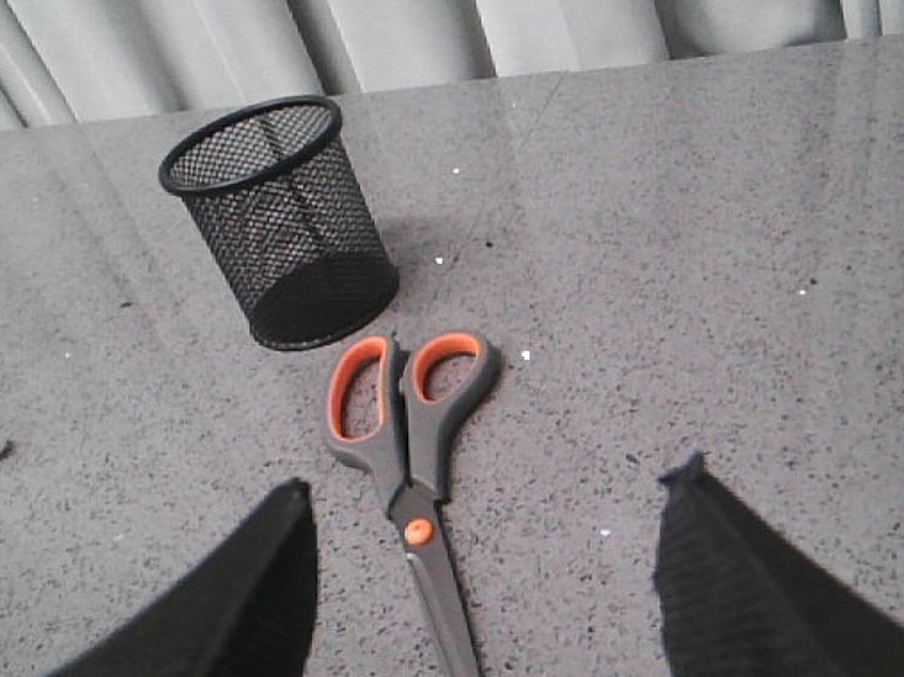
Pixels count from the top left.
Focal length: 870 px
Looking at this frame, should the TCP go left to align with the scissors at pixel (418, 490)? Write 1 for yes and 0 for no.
1
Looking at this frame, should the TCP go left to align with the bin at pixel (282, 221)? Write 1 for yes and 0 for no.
1
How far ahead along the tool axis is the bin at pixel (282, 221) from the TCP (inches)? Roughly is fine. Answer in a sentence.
The remaining forward travel before the fingers are even with the bin at pixel (282, 221) is 11 inches.
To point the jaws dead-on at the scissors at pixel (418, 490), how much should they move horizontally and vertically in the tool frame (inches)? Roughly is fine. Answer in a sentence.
The alignment correction needed for the scissors at pixel (418, 490) in the gripper's own frame is 1 inch to the left and 4 inches down.
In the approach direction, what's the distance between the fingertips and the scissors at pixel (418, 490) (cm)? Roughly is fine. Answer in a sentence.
For the fingertips to be even with the scissors at pixel (418, 490), the arm must advance 18 centimeters.
